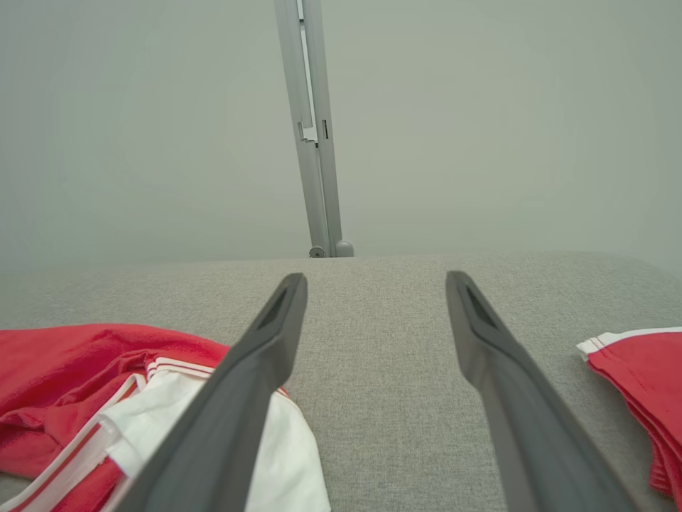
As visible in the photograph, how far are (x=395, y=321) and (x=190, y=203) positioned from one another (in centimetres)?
59.6

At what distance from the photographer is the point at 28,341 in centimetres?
29.8

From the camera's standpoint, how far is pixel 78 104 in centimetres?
69.3

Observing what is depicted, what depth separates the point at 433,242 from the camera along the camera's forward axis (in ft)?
2.50

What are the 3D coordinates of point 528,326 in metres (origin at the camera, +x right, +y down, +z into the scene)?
(0.175, 0.066, 0.316)

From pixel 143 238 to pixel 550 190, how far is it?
0.88 meters

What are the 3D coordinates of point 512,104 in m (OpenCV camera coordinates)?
(0.311, -0.275, 0.613)

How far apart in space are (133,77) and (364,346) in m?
0.67

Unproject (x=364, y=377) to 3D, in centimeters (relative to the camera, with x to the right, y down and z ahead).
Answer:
(1.9, 9.7, 28.0)

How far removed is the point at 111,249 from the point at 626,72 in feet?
3.65

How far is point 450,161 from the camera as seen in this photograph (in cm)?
67.6

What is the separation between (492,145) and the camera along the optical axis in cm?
65.1

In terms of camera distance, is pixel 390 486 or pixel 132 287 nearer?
pixel 390 486

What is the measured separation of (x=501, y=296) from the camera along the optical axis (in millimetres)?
358

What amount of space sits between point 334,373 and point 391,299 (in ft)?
0.37

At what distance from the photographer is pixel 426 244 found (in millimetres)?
766

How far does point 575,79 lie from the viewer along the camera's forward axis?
1.900 ft

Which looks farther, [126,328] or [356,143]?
[356,143]

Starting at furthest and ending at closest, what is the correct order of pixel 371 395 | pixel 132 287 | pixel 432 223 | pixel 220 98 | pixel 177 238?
pixel 177 238 → pixel 432 223 → pixel 220 98 → pixel 132 287 → pixel 371 395

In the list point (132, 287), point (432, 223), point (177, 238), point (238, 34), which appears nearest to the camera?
point (132, 287)

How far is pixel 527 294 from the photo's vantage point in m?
0.36

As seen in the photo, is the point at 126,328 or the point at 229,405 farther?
the point at 126,328

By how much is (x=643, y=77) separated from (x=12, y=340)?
3.040 feet
